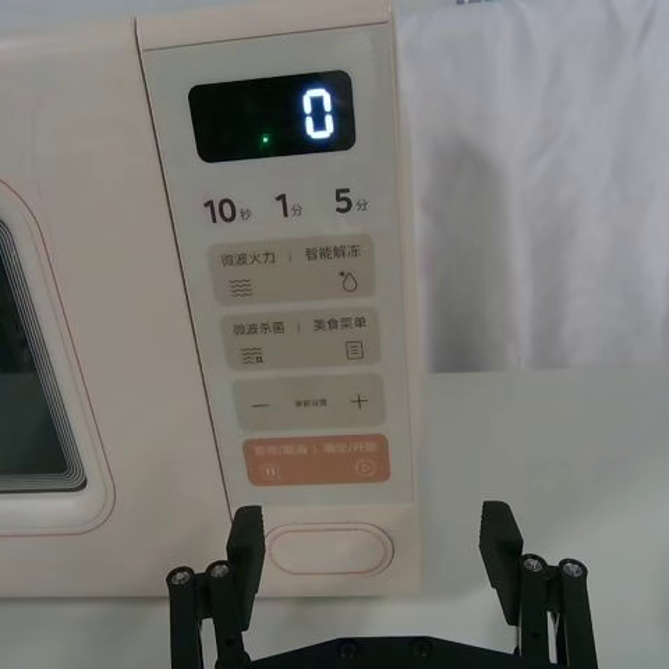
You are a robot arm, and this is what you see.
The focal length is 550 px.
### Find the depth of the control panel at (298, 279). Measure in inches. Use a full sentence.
The control panel at (298, 279) sits 8 inches from the camera.

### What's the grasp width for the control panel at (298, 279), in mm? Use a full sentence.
A gripper closing on the control panel at (298, 279) needs an opening of about 80 millimeters.

